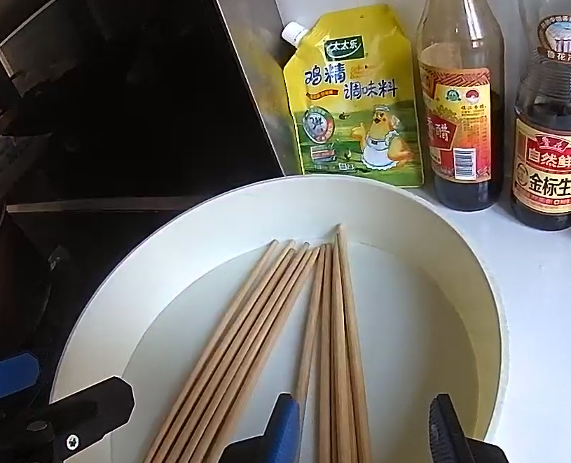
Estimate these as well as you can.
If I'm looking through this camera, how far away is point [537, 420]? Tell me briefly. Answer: It's roughly 8.2 inches from the lens.
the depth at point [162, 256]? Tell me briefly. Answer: Depth: 13.5 inches.
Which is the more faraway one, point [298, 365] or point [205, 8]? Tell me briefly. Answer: Point [205, 8] is more distant.
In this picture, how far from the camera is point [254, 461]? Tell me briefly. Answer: The camera is 3.4 inches from point [254, 461].
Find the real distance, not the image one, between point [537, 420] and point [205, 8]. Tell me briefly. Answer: Close to 15.1 inches.
